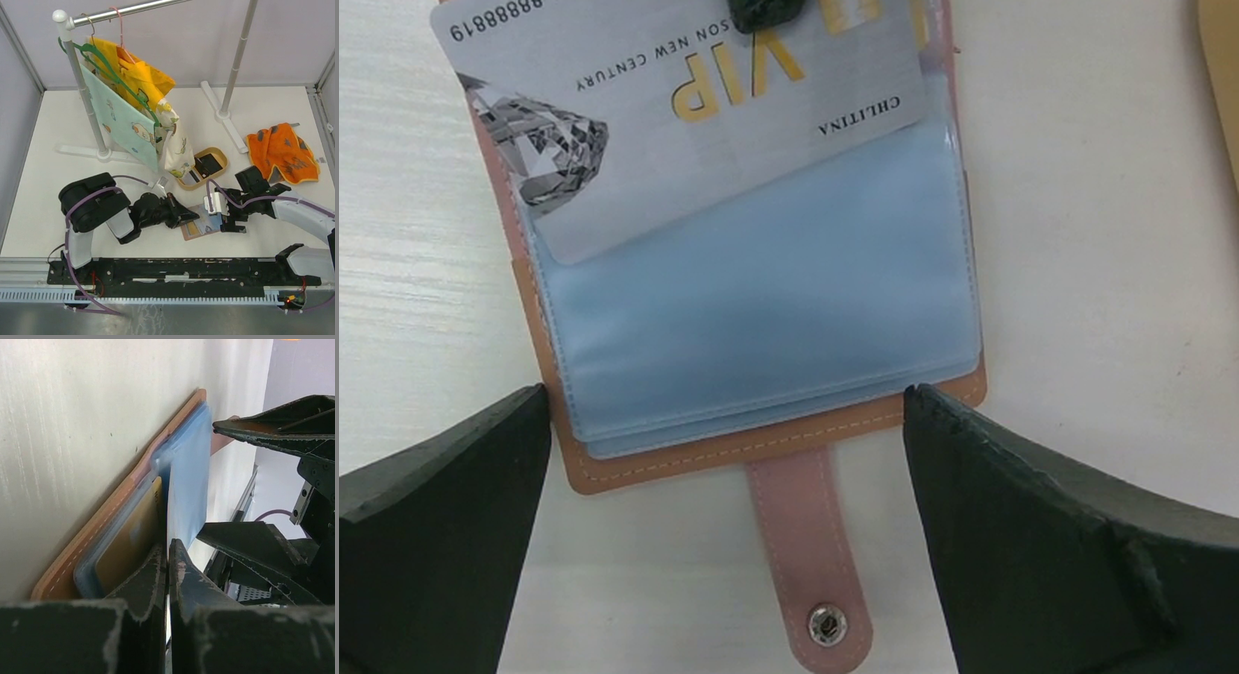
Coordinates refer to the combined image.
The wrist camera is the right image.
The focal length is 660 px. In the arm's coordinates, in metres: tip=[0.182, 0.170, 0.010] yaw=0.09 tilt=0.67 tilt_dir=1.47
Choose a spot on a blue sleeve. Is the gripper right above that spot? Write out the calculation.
Blue sleeve: at (773, 305)
Going straight down, the gripper lands at: (723, 396)
Error right in the image ~ 0.011 m
Error up in the image ~ 0.021 m
Image right, in the arm's axes = (cos(yaw), sin(yaw)) = (cos(0.09), sin(0.09)) = (0.996, 0.090)
Image up, in the arm's axes = (-sin(yaw), cos(yaw)) = (-0.090, 0.996)
Move = error right * image right + error up * image up = 0.011 * (0.996, 0.090) + 0.021 * (-0.090, 0.996) = (0.009, 0.022) m
Goal = tip + move = (0.182, 0.170) + (0.009, 0.022) = (0.191, 0.192) m
Distance to move = sqrt(0.009**2 + 0.022**2) = 0.024 m
Lined up (within 0.02 m)? 0.024 >= 0.02, so no
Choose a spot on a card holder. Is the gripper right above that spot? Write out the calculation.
Card holder: at (758, 349)
Going straight down, the gripper lands at: (723, 396)
Error right in the image ~ 0.008 m
Error up in the image ~ 0.011 m
Image right, in the arm's axes = (cos(yaw), sin(yaw)) = (cos(0.09), sin(0.09)) = (0.996, 0.090)
Image up, in the arm's axes = (-sin(yaw), cos(yaw)) = (-0.090, 0.996)
Move = error right * image right + error up * image up = 0.008 * (0.996, 0.090) + 0.011 * (-0.090, 0.996) = (0.007, 0.012) m
Goal = tip + move = (0.182, 0.170) + (0.007, 0.012) = (0.189, 0.182) m
Distance to move = sqrt(0.007**2 + 0.012**2) = 0.014 m
Lined up (within 0.02 m)? 0.014 < 0.02, so yes
